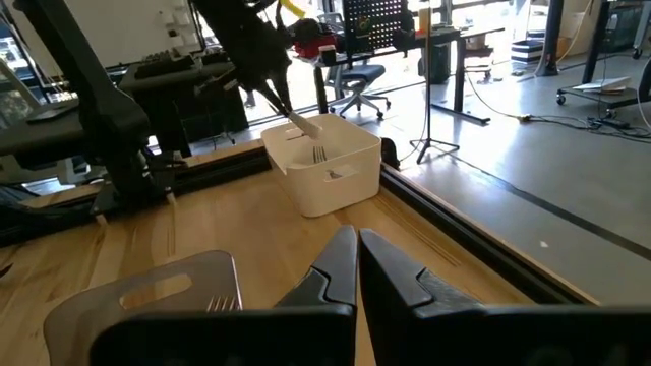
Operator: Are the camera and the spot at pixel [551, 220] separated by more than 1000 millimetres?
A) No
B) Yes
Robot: B) Yes
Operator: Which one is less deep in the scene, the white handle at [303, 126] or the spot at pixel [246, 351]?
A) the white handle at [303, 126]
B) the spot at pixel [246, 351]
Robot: B) the spot at pixel [246, 351]
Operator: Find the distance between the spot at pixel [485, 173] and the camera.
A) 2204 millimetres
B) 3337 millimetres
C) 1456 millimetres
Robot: A) 2204 millimetres
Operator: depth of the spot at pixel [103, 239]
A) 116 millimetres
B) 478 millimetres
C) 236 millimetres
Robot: B) 478 millimetres
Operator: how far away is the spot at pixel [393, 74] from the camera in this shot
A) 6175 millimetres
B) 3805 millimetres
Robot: B) 3805 millimetres
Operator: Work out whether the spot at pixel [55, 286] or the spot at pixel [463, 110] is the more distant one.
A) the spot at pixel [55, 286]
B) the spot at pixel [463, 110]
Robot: B) the spot at pixel [463, 110]
